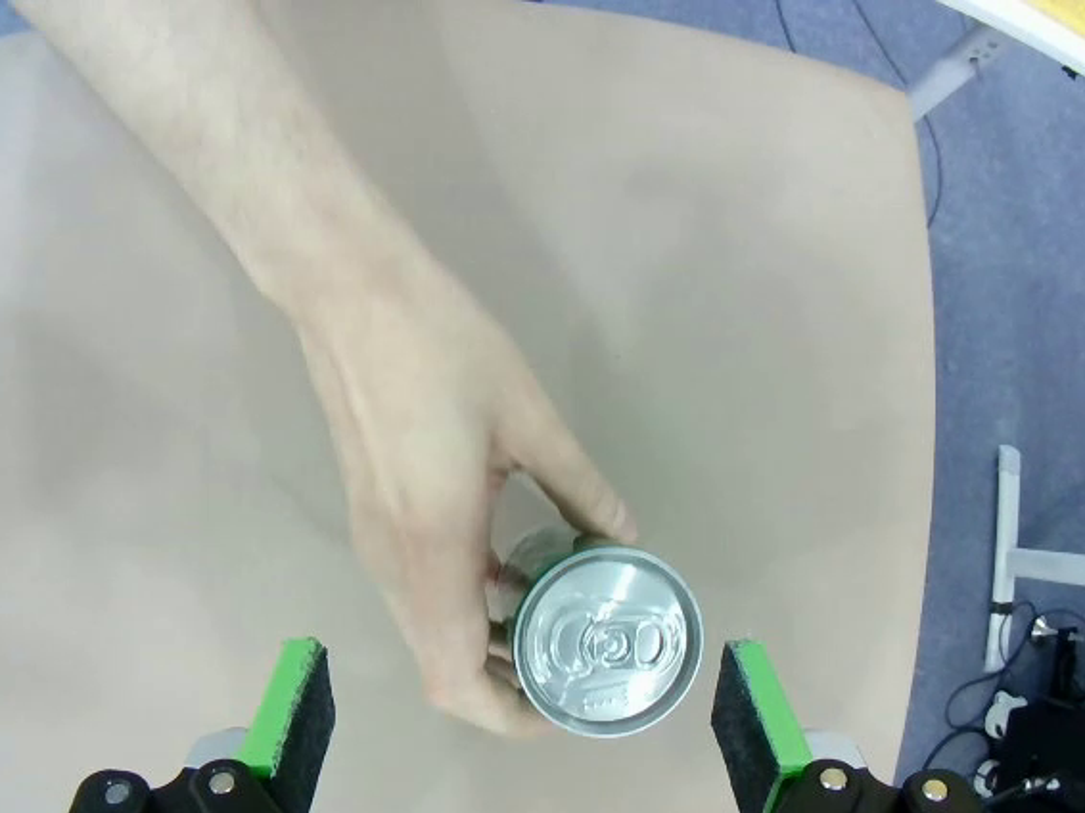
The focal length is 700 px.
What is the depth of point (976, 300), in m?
1.324
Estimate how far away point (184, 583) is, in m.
0.313
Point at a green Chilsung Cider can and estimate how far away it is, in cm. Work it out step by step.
Location: (602, 618)
Endpoints: (564, 727), (623, 546)
Span in the image = √((623 − 564)² + (727 − 546)²) = 190 px
Real span ≈ 5.6 cm
Depth = focal length × real span / span in the image = 700 × 5.6 / 190 = 20.6 cm
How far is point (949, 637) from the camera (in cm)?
129.2
